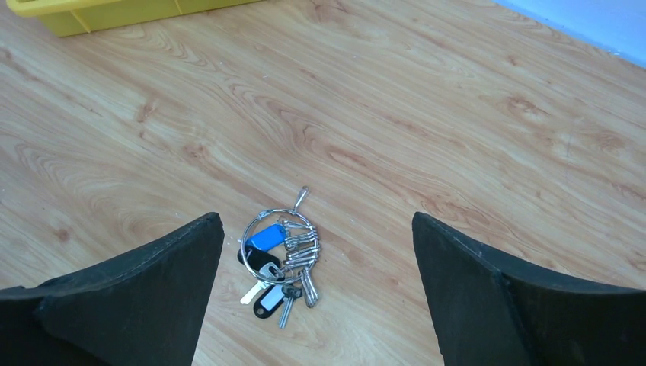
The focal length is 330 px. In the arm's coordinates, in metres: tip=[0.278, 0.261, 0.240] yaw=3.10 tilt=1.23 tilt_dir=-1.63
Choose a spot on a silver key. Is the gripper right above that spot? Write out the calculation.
Silver key: pixel (270, 268)
Where the gripper would land: (308, 268)
Offset right in the picture ≈ -0.041 m
Offset up in the picture ≈ 0.000 m
Picture right, in the arm's axes = (cos(yaw), sin(yaw)) = (cos(3.10), sin(3.10)) = (-0.999, 0.042)
Picture up, in the arm's axes = (-sin(yaw), cos(yaw)) = (-0.042, -0.999)
Move = offset right * picture right + offset up * picture up = -0.041 * (-0.999, 0.042) + 0.000 * (-0.042, -0.999) = (0.041, -0.002) m
New position = tip + move = (0.278, 0.261) + (0.041, -0.002) = (0.319, 0.259) m
Length of the move = sqrt(0.041^2 + (-0.002)^2) = 0.041 m
Lined up (within 0.02 m)? 0.041 >= 0.02, so no
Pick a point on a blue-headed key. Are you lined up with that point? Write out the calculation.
Blue-headed key: pixel (267, 238)
Where the gripper would land: (308, 268)
Offset right in the picture ≈ -0.045 m
Offset up in the picture ≈ 0.033 m
Picture right, in the arm's axes = (cos(yaw), sin(yaw)) = (cos(3.10), sin(3.10)) = (-0.999, 0.042)
Picture up, in the arm's axes = (-sin(yaw), cos(yaw)) = (-0.042, -0.999)
Move = offset right * picture right + offset up * picture up = -0.045 * (-0.999, 0.042) + 0.033 * (-0.042, -0.999) = (0.044, -0.035) m
New position = tip + move = (0.278, 0.261) + (0.044, -0.035) = (0.322, 0.226) m
Length of the move = sqrt(0.044^2 + (-0.035)^2) = 0.056 m
Lined up (within 0.02 m)? 0.056 >= 0.02, so no
